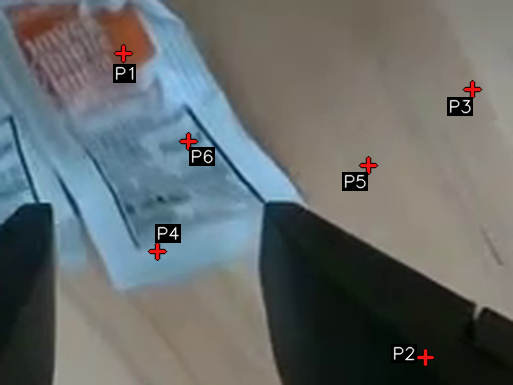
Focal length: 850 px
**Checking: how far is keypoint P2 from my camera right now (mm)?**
About 71 millimeters.

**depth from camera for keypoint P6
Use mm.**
It's about 108 millimeters away.

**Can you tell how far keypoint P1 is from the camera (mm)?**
Close to 100 millimeters.

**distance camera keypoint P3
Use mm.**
I'd estimate 116 millimeters.

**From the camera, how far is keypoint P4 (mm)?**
115 millimeters.

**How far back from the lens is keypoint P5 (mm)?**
Approximately 122 millimeters.

